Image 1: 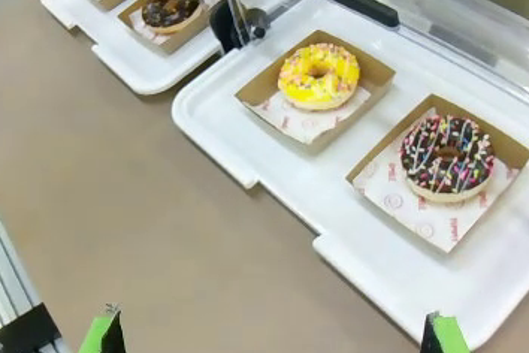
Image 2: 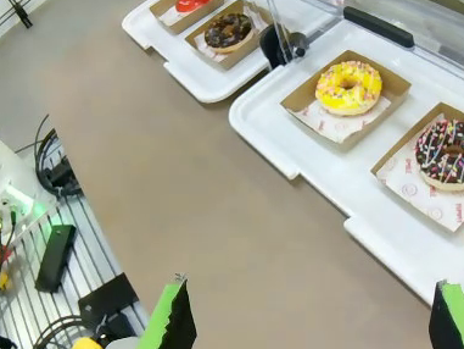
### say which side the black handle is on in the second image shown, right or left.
right

